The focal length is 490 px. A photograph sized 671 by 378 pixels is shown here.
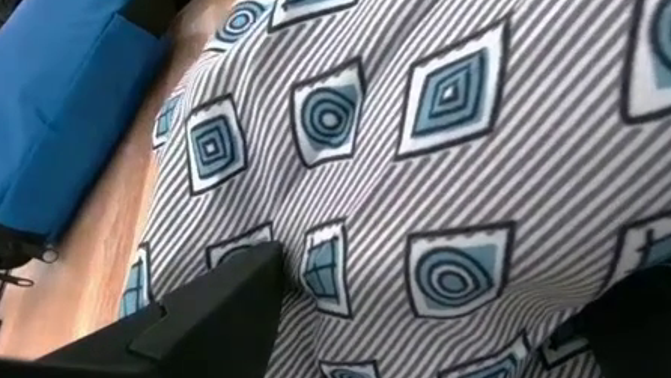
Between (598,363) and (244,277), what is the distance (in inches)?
2.83

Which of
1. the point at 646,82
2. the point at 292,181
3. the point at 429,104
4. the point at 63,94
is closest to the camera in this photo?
the point at 646,82

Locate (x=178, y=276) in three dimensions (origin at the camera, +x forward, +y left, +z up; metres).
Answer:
(0.118, 0.037, -0.021)

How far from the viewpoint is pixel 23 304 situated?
1.235 ft

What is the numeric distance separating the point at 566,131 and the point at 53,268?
389mm

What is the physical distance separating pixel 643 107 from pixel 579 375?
63mm

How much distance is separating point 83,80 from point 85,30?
0.111 ft

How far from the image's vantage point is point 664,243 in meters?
0.06

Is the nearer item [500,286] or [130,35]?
[500,286]

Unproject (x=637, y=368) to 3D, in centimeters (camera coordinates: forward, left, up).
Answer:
(7.8, -5.1, -3.0)

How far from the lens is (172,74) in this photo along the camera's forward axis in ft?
1.21

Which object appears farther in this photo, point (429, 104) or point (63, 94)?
point (63, 94)

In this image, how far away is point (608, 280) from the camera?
6.8cm

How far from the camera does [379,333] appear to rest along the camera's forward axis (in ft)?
0.29

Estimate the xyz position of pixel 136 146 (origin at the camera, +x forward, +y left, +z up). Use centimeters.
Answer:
(36.0, 14.2, 3.1)

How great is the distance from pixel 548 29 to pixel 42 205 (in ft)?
1.21

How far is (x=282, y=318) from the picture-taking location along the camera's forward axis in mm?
103

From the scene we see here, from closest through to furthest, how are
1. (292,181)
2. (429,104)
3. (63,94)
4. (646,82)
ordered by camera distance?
1. (646,82)
2. (429,104)
3. (292,181)
4. (63,94)

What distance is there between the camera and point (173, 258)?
0.390 feet

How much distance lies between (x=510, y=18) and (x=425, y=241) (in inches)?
1.42

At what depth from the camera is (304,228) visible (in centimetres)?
9.7

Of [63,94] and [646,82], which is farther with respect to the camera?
[63,94]

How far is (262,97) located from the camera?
106mm
